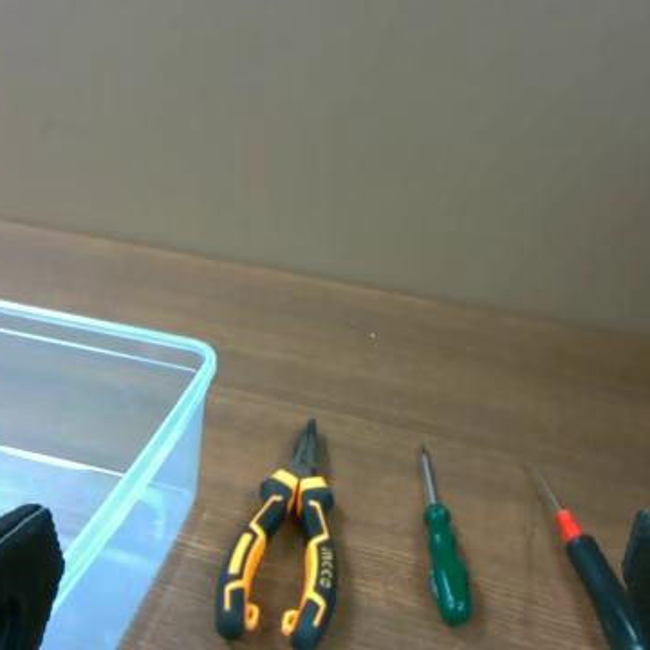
remaining TCP advance to the orange-and-black pliers: 192 mm
hand lateral shift for the green screwdriver: 51 mm to the right
the orange-and-black pliers lateral side relative to the gripper: Left
viewer distance to the green screwdriver: 295 mm
